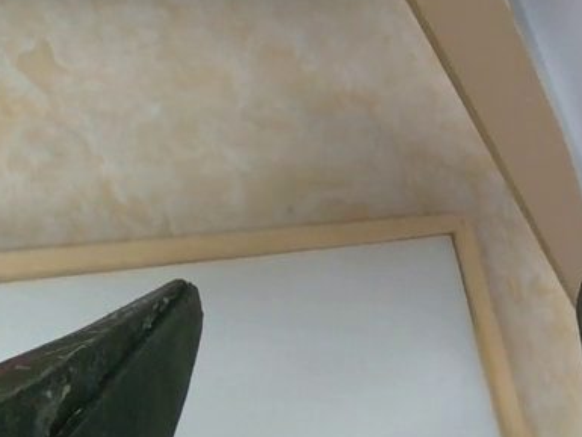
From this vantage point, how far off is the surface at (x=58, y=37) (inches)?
19.7 in.
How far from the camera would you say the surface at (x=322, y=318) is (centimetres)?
Close to 49.0 cm.
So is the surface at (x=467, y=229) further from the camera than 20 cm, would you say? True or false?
true
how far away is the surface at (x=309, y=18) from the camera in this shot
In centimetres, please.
Looks like 57.9 cm.
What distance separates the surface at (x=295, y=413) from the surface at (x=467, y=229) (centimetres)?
That's roughly 20.8 cm.
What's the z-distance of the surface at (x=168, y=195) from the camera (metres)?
Depth: 0.486 m.
